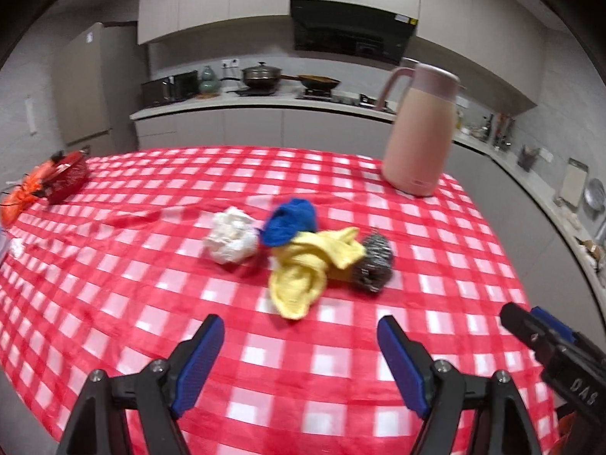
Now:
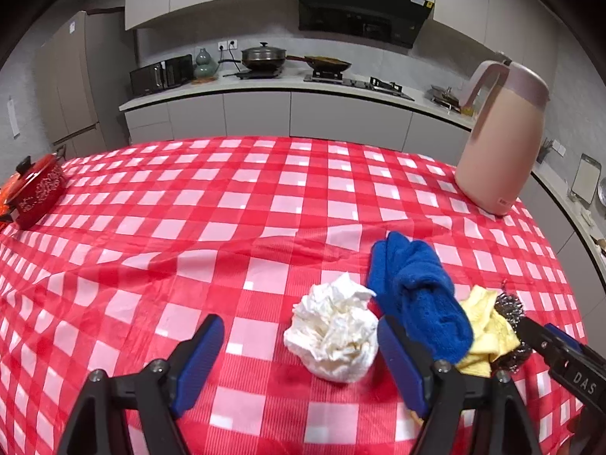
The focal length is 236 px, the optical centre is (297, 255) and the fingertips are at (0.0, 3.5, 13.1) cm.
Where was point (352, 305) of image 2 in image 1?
[233, 219]
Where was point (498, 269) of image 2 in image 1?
[394, 229]
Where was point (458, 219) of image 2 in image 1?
[363, 194]
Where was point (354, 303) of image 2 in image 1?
[234, 219]
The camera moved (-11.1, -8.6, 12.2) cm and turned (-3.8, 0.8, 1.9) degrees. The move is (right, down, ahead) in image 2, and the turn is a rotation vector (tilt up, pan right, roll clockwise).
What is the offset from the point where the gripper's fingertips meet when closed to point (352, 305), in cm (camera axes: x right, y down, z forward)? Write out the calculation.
In image 1: (233, 219)
Lens distortion: small
Without the rotation = (233, 219) rotated by (3.8, -0.8, -1.9) degrees = (227, 205)
Shift in x = 227 − 352 = -125 px
Pixels from centre = 227 − 297 = -70 px
Depth = (focal length × move right − pixels from centre × move ahead) ÷ shift = (236 × (-11.1) − (-70) × 12.2) ÷ (-125) = (-2619.6 − (-854)) ÷ (-125) = -1765.6 ÷ (-125) = 14.1 cm
Right of the camera = (x − centre x) × depth ÷ focal length = (352 − 297) × 14.1 ÷ 236 = 3.3 cm
Down from the camera = (y − centre y) × depth ÷ focal length = (305 − 255) × 14.1 ÷ 236 = 3.0 cm
Offset = (right, down, depth) − fingertips = (3.3, 3.0, 14.1) − (0.0, 3.5, 13.1) = (3.3, -0.5, 1.0) cm
Is that point where the fingertips would close? maybe
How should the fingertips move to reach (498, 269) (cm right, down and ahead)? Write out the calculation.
In image 1: (394, 229)
Lens distortion: too large to triangulate
Depth ≈ 21.6 cm
Right of the camera ≈ 25.3 cm
Down from the camera ≈ 1.8 cm
Offset = (right, down, depth) − fingertips = (25.3, 1.8, 21.6) − (0.0, 3.5, 13.1) = (25.3, -1.7, 8.5) cm
Is that point where the fingertips would close? no
